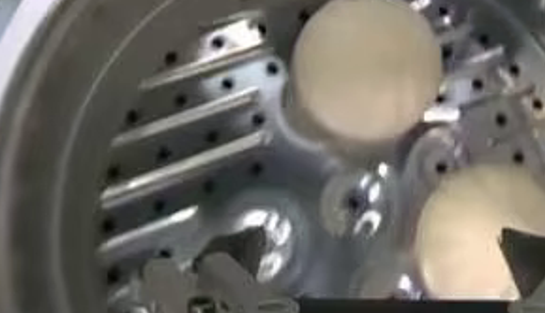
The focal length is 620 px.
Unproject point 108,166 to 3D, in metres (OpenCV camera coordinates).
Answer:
(-0.078, 0.004, 0.312)

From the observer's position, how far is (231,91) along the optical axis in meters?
0.322

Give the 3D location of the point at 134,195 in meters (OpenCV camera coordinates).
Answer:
(-0.065, 0.018, 0.312)

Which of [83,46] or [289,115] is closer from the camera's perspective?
[83,46]

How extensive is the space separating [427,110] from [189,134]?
11.9 centimetres

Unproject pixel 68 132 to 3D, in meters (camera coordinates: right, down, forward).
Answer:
(-0.090, -0.011, 0.291)

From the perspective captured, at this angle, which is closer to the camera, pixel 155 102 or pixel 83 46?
pixel 83 46

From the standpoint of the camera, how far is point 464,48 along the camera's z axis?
0.324 m

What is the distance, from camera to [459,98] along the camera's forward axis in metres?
0.321

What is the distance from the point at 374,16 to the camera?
28.7 cm

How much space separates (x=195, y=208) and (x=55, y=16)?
0.111 m

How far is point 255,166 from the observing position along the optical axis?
0.321 metres

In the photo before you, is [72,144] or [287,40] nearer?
[72,144]

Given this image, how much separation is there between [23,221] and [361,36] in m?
0.162

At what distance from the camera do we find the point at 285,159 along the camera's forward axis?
32.0 centimetres

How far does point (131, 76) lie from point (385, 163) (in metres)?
0.135

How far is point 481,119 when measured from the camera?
31.9 centimetres

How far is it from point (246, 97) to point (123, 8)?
7.4cm

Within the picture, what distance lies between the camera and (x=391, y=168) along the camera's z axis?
1.050ft

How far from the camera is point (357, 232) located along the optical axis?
1.042 feet

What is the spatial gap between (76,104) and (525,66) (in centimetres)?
22.7
